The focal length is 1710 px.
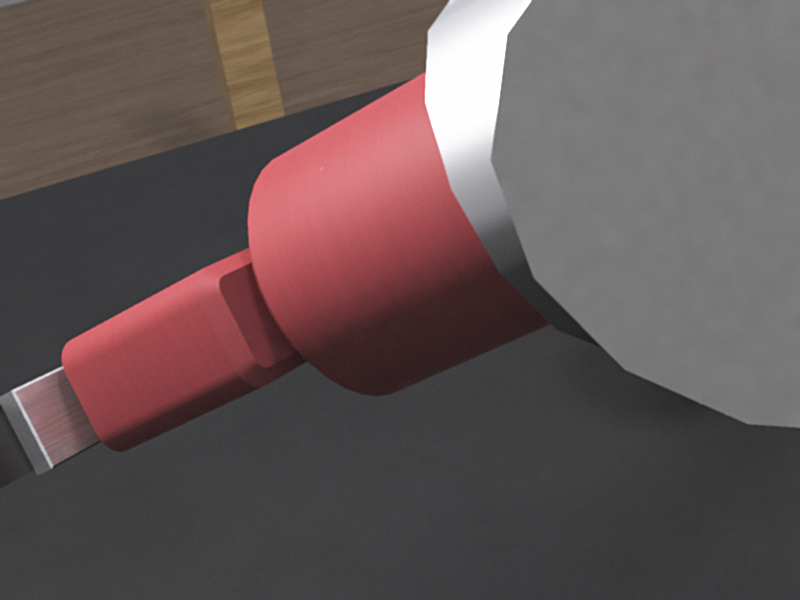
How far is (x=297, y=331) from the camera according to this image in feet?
1.229

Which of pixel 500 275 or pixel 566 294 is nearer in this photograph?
pixel 566 294

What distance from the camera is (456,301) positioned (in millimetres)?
356

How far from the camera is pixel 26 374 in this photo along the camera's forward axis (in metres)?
0.762

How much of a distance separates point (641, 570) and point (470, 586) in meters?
0.060

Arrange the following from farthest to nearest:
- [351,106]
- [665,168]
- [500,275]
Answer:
[351,106] → [500,275] → [665,168]

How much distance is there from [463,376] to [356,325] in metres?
0.344

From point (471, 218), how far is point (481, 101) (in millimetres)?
23

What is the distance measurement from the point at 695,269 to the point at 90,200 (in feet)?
2.105

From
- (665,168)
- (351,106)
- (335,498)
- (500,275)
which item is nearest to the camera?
(665,168)

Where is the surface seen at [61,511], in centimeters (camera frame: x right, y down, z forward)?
(-13.3, 8.3, 67.1)

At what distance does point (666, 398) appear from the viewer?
67.6cm

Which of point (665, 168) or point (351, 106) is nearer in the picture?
point (665, 168)

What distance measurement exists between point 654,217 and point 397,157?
7.6 cm

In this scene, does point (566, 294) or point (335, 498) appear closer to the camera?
point (566, 294)

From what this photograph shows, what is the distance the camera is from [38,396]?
1.282 feet

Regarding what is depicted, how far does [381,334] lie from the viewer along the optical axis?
36.8 cm

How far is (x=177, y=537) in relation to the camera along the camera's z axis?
646mm

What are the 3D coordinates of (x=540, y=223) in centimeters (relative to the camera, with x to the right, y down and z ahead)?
(2.5, -1.4, 30.1)

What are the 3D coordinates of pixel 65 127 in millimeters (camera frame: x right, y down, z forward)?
(-496, -256, 2531)

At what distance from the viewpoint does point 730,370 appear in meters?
0.306

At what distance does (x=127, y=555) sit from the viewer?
25.26 inches

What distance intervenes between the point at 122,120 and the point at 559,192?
2282 millimetres
